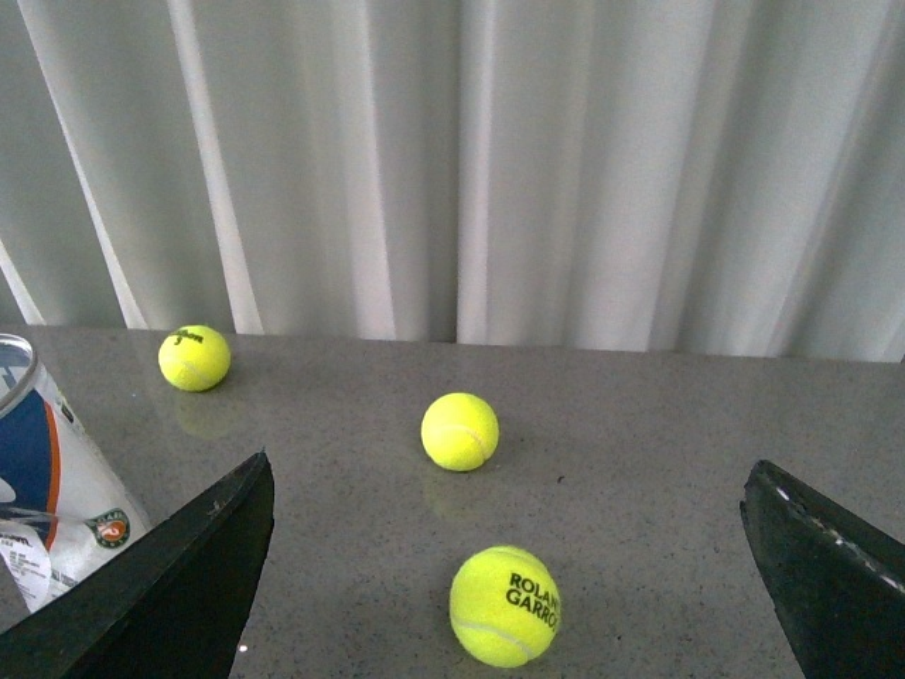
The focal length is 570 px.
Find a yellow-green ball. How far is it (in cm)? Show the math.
Pixel: (504, 594)
Edges: (450, 606), (560, 606)
Size in pixels = 560 - 450 = 110 px
True size ≈ 6.6 cm
Depth = focal length · true size / size in pixels = 570 · 6.6 / 110 = 34.2 cm
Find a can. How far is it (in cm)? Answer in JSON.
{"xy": [71, 517], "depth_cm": 26.3}
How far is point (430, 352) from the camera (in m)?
0.672
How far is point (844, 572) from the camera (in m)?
0.076
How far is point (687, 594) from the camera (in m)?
0.392
